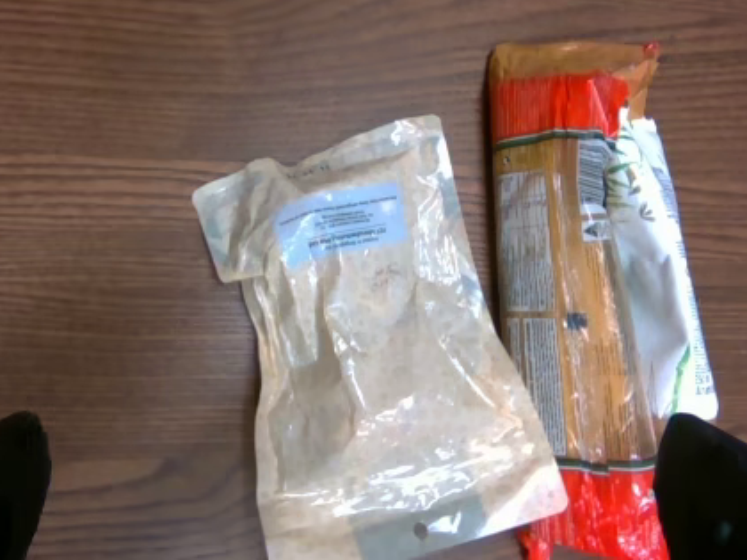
Considering the location of the black barcode at pixel 594,152, what displacement along the camera's left/right, up/down and forward/back would the pale blue label at pixel 337,221 need to reach it? I need it in inches.
right 5 inches, then up 1 inch, then forward 0 inches

Is the pale blue label too wide for gripper fingers that max out at 1.7 inches?
no

